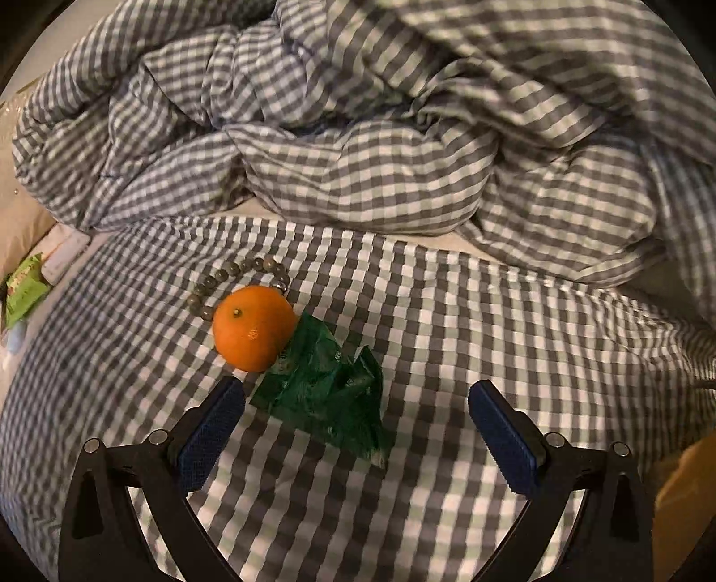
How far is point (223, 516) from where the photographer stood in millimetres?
105

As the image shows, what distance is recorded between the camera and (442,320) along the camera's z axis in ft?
0.630

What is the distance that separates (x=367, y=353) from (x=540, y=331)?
14.2 cm

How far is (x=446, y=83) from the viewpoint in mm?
149

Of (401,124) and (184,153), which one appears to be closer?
(401,124)

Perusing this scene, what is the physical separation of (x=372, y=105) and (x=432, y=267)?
15.4cm

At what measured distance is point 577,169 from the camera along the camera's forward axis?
0.162m

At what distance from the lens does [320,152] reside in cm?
23.3

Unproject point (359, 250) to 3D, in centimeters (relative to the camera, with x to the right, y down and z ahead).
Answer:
(0.1, -4.3, 23.1)

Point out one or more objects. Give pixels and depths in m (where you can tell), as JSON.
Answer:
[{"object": "wrapper", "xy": [327, 390], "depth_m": 0.133}, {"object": "bracelet", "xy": [237, 280]}]

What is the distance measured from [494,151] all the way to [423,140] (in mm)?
64

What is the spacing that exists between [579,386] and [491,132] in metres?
0.212

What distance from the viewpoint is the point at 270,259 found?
0.229 m

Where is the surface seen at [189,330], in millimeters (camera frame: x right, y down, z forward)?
(-132, 23, 187)

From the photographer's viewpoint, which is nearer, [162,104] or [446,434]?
[446,434]

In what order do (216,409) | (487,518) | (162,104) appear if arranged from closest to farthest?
(216,409) → (487,518) → (162,104)

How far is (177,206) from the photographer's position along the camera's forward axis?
0.882 feet

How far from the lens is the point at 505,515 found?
4.16 inches
